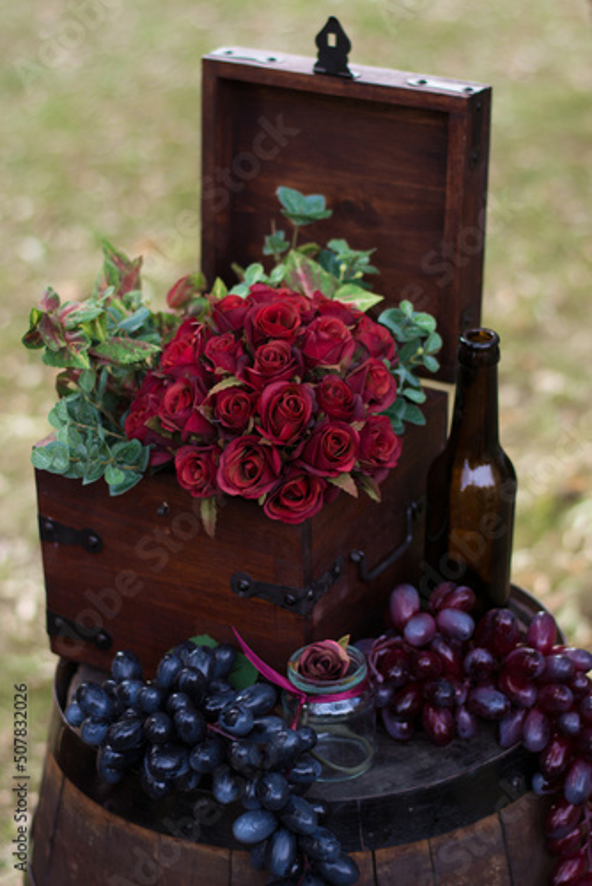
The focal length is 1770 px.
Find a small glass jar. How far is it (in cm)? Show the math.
Location: (335, 716)
Opposite edges: (303, 647), (353, 777)
Apparent size = √((353 − 303)² + (777 − 647)²) = 139 px
True size ≈ 10.0 cm
Distance from the camera = focal length × true size / apparent size = 1770 × 10.0 / 139 = 127.3 cm
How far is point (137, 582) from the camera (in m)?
1.354
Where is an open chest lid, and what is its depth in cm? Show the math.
Location: (358, 172)
Opposite edges: (202, 94), (482, 243)
Apparent size = √((482 − 202)² + (243 − 94)²) = 317 px
True size ≈ 26.4 cm
Distance from the camera = focal length × true size / apparent size = 1770 × 26.4 / 317 = 147.4 cm
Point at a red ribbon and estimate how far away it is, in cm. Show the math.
Location: (289, 684)
Opposite edges: (233, 629), (355, 697)
Apparent size = √((355 − 233)² + (697 − 629)²) = 140 px
True size ≈ 9.9 cm
Distance from the camera = focal length × true size / apparent size = 1770 × 9.9 / 140 = 125.2 cm
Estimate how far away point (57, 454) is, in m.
1.285
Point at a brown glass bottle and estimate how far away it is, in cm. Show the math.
Location: (472, 484)
Opposite edges: (479, 328), (479, 608)
Apparent size = 608 − 328 = 280 px
True size ≈ 21.7 cm
Distance from the camera = focal length × true size / apparent size = 1770 × 21.7 / 280 = 137.2 cm
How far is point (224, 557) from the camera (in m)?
1.304
